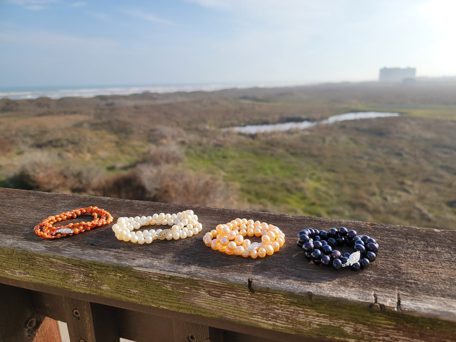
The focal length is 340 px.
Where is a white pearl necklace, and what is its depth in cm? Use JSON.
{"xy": [175, 232], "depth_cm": 38.7}
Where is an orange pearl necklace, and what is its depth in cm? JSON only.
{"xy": [243, 245], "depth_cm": 35.9}
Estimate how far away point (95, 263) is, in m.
0.33
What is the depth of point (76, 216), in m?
0.45
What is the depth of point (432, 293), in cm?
28.5
